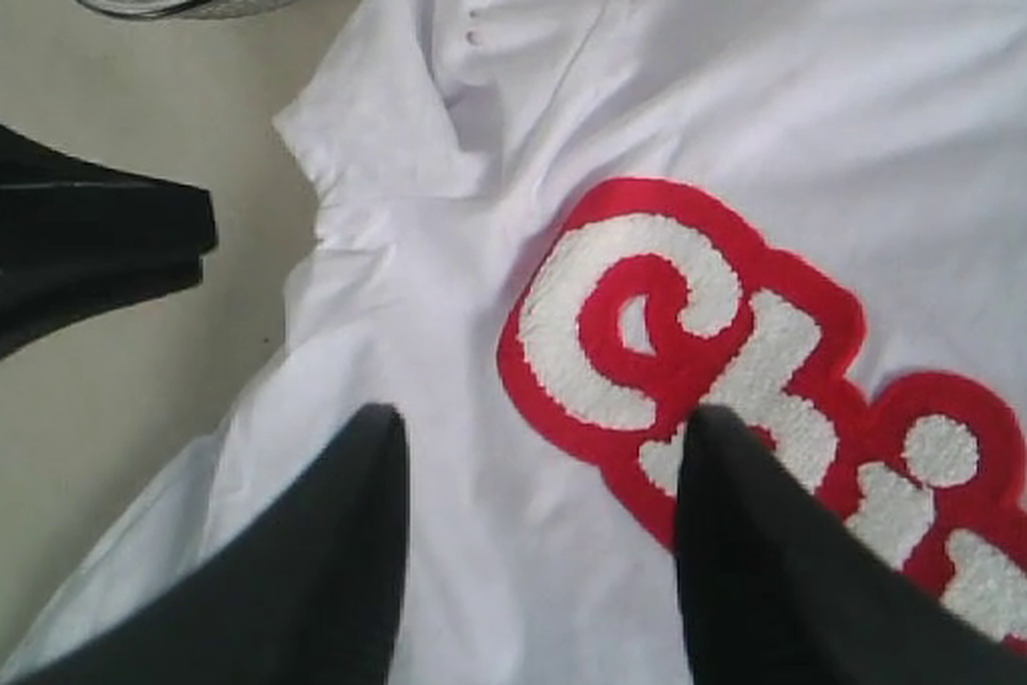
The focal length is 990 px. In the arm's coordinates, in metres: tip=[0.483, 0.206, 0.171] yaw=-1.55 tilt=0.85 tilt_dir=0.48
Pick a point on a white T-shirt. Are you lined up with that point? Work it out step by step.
White T-shirt: at (800, 131)
Going straight down, the gripper lands at: (817, 549)
Gap right in the picture: about 0.006 m
Gap up in the picture: about 0.116 m
Picture right, in the arm's axes = (cos(yaw), sin(yaw)) = (cos(-1.55), sin(-1.55)) = (0.021, -1.000)
Picture up, in the arm's axes = (-sin(yaw), cos(yaw)) = (1.000, 0.021)
Move = gap right * picture right + gap up * picture up = 0.006 * (0.021, -1.000) + 0.116 * (1.000, 0.021) = (0.116, -0.004) m
Target = tip + move = (0.483, 0.206) + (0.116, -0.004) = (0.599, 0.202) m
Length of the move = sqrt(0.116^2 + (-0.004)^2) = 0.116 m
Lined up (within 0.02 m)? 0.116 >= 0.02, so no
